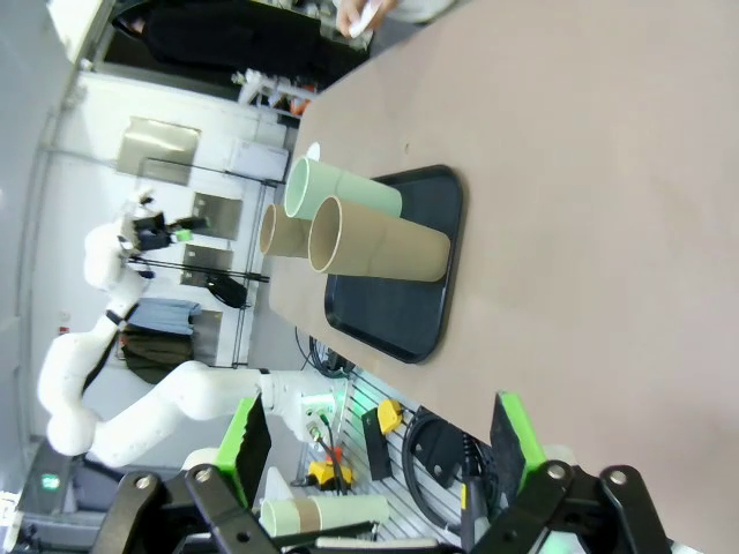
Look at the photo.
Q: What's the span of the tan cup located at 360,241 along its longest direction?
A. 16.6 cm
B. 8.2 cm
A: A
Q: Between the green cup located at 314,181 and the tan cup located at 360,241, how far is it?
A. 14.8 cm
B. 56.8 cm
C. 29.0 cm
D. 111.5 cm
A: A
Q: Estimate the tan cup located at 360,241's real width, not how big it looks in the image.
A. 7.0 cm
B. 13.0 cm
A: A
Q: farther from camera: the black rounded-square tray or the tan cup located at 360,241?
A. the tan cup
B. the black rounded-square tray
A: B
